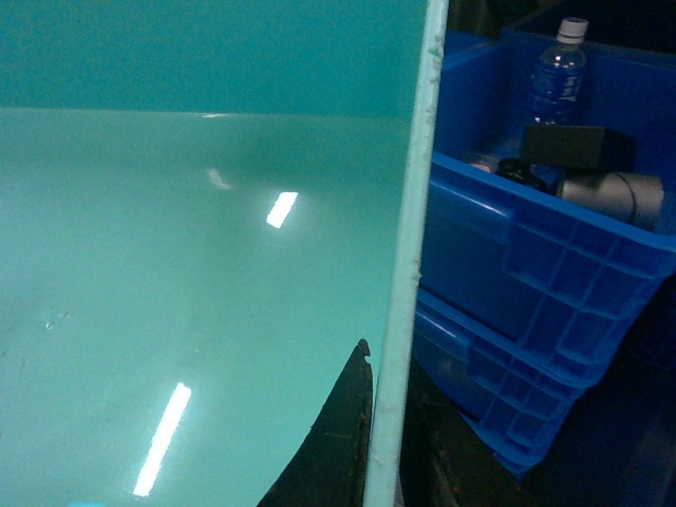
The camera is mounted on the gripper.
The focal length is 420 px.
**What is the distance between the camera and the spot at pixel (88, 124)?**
Approximately 20.5 cm.

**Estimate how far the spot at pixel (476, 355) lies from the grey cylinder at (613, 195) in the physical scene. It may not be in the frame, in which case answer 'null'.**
Approximately 22.1 cm.

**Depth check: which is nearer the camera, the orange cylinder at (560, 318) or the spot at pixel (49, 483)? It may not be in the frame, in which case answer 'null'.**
null

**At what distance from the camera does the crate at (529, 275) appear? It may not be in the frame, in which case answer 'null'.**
Approximately 34.4 cm.

